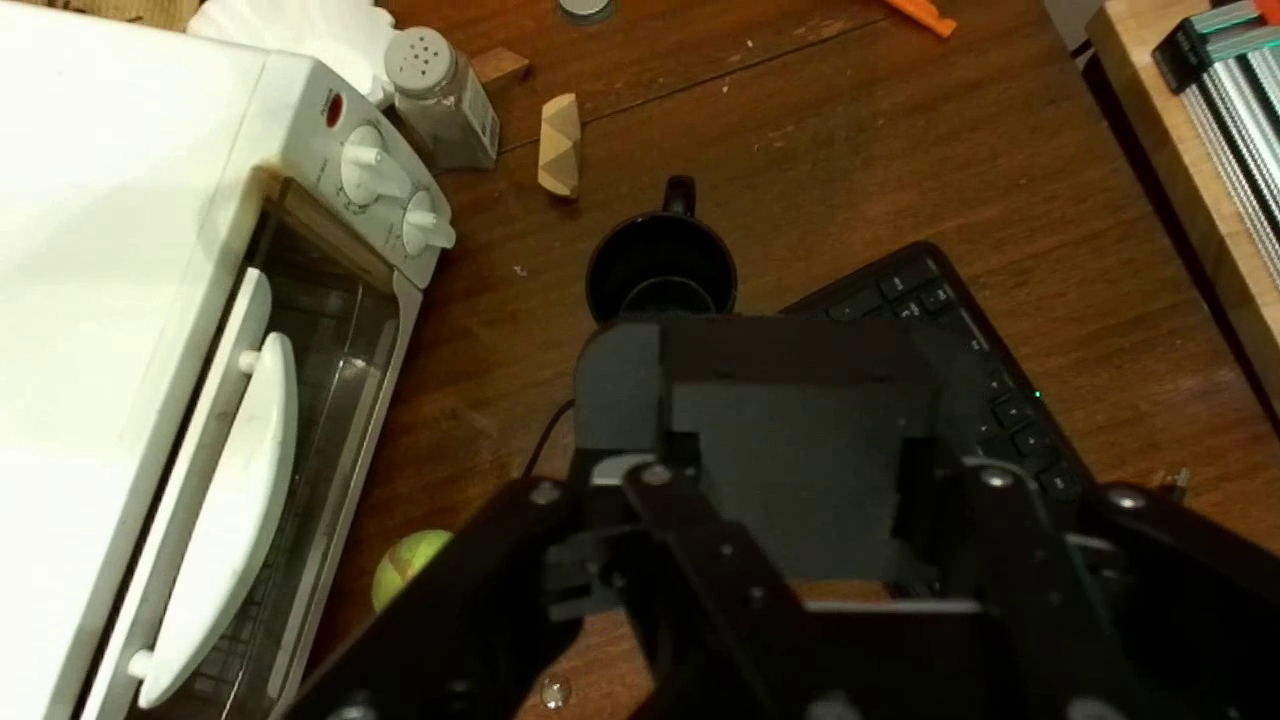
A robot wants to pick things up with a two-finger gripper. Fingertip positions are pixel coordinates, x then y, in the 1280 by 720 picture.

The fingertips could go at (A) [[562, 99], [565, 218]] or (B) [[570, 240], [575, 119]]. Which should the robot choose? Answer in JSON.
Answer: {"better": "A", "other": "finger_hits_object"}

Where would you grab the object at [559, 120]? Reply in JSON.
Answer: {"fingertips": [[545, 208], [581, 102]]}

